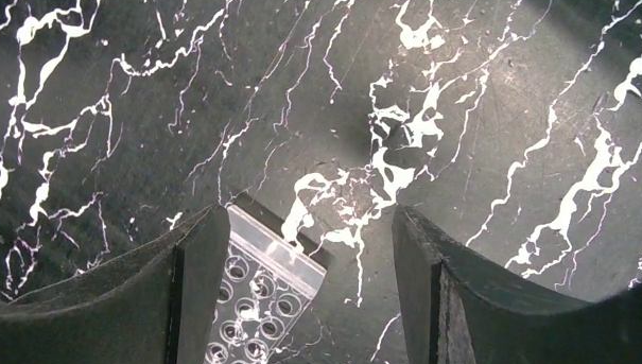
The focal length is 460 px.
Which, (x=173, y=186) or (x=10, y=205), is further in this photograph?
(x=10, y=205)

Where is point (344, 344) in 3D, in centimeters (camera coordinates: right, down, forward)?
(1.6, 10.7, 30.8)

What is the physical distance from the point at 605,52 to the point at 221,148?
0.231 meters

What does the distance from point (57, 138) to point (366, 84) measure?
21.5cm

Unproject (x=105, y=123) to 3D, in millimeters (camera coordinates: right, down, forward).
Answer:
(-144, -39, 309)

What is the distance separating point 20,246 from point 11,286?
0.110 feet

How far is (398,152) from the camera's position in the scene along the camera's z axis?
10.86 inches

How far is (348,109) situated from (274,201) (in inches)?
2.97

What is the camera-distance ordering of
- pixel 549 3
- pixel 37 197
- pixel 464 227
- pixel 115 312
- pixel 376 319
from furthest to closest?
pixel 37 197
pixel 376 319
pixel 464 227
pixel 549 3
pixel 115 312

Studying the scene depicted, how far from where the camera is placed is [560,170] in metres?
0.260

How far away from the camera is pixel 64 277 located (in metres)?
0.340

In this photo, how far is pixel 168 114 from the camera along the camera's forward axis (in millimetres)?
299

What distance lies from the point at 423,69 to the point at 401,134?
1.57 inches

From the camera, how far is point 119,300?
7.6 cm

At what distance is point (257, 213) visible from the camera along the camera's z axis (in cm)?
30.1

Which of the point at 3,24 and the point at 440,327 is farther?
the point at 3,24

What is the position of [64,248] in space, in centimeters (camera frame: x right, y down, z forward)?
(-18.4, 4.8, 33.5)

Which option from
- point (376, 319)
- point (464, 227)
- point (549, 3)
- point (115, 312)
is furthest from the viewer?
point (376, 319)

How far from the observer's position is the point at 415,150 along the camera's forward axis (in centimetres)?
27.4

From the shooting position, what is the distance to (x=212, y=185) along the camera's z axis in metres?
0.303

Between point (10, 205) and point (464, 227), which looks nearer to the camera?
point (464, 227)

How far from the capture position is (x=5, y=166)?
0.330 m

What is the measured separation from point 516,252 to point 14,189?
0.344 m
